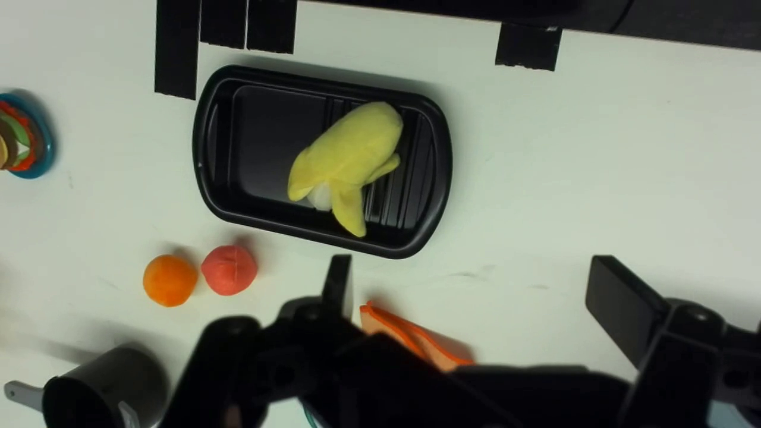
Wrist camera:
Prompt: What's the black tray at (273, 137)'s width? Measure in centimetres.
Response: Somewhere near 15.2 cm.

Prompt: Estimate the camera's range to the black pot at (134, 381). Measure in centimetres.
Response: It's 50.6 cm away.

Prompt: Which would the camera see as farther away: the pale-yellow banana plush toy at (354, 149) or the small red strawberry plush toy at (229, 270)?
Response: The small red strawberry plush toy.

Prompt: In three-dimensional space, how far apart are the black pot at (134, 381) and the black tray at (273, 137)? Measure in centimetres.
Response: Roughly 33.2 cm in a straight line.

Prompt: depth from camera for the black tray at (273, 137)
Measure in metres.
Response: It's roughly 0.440 m from the lens.

